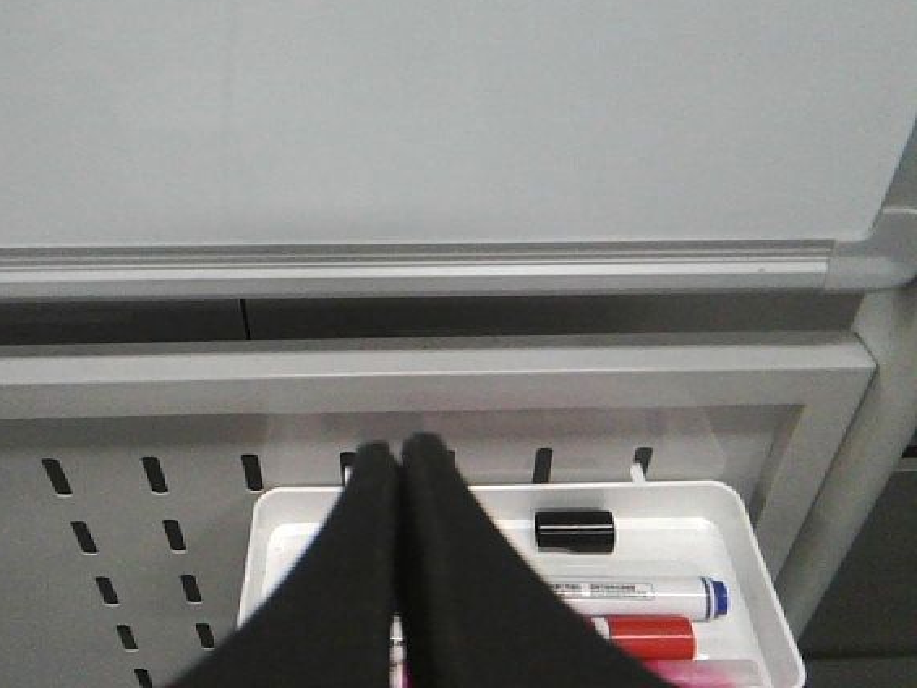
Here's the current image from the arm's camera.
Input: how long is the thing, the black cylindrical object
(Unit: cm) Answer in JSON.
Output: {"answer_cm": 3.2}
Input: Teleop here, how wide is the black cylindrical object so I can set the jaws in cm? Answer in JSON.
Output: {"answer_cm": 1.6}
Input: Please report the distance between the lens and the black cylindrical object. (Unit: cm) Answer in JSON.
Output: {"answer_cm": 32.9}
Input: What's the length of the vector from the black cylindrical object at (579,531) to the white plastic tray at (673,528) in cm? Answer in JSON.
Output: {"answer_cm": 4.0}
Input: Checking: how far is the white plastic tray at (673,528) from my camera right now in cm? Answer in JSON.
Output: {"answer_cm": 33.2}
